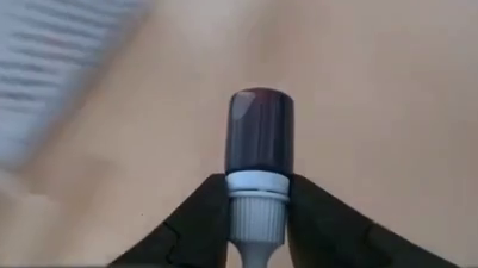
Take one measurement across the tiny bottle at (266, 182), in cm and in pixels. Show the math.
Real size ~ 1.5 cm
Edges: (228, 182), (289, 182)
Size in pixels = 289 - 228 = 61 px
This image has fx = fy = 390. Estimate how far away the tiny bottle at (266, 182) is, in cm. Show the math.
Distance = focal length * real size / size in pixels = 390 * 1.5 / 61 = 9.6 cm
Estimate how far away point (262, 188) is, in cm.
9.2
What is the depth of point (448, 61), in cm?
16.1
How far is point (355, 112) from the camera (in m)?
0.164
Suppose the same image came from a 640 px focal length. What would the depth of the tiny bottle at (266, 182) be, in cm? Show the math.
Distance = focal length * real size / size in pixels = 640 * 1.5 / 61 = 15.7 cm
